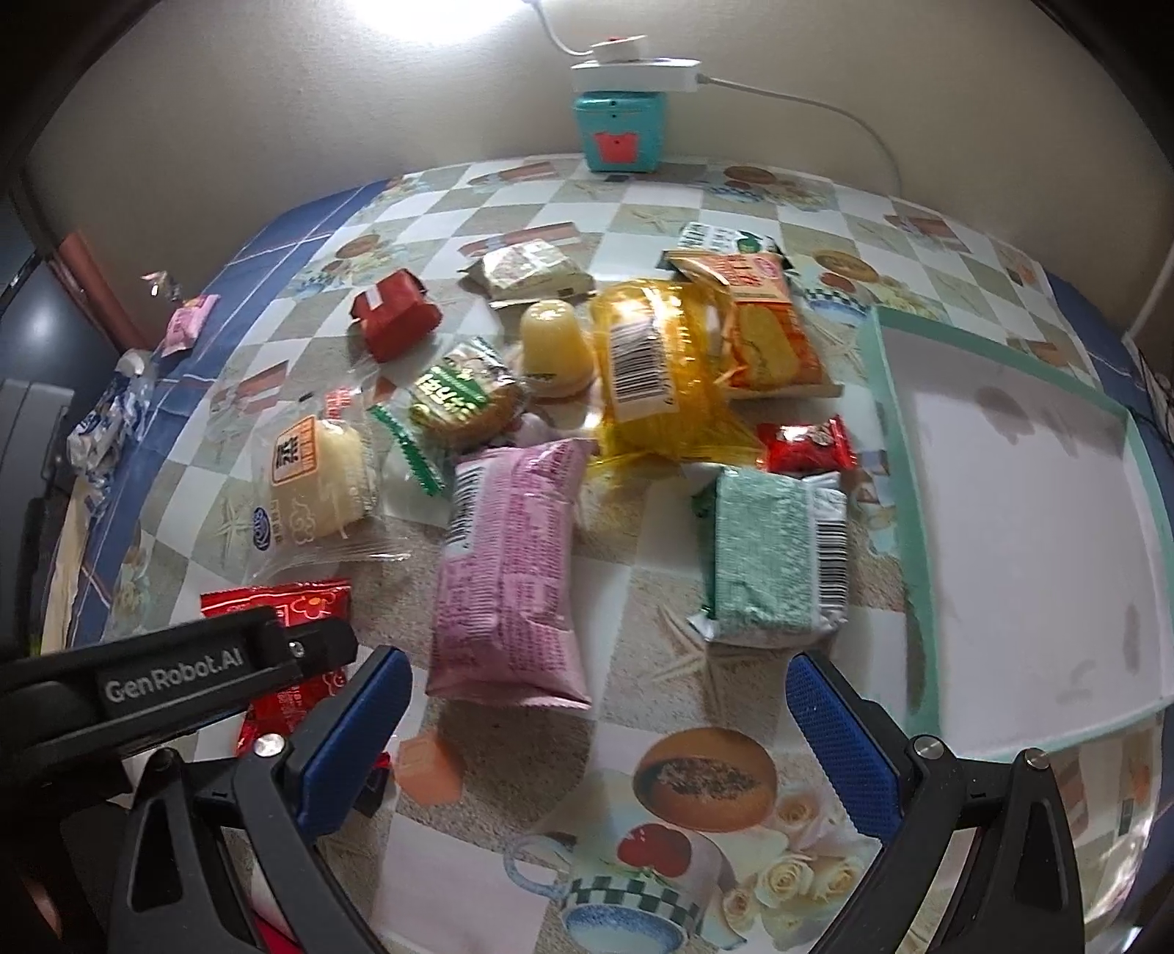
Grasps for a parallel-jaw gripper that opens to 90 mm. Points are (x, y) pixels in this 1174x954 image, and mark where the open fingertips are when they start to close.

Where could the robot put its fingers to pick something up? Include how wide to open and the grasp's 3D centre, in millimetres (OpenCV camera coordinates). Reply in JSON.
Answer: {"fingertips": [[354, 346], [440, 299]], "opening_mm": 64, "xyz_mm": [-128, -126, 253]}

